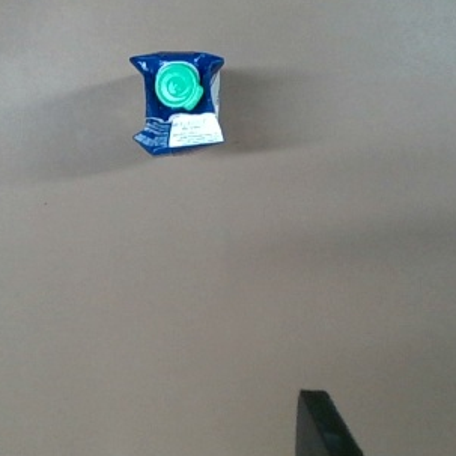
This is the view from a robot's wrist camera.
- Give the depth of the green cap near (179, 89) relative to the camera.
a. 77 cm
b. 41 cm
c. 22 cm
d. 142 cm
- b
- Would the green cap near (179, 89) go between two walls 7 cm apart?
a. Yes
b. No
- a
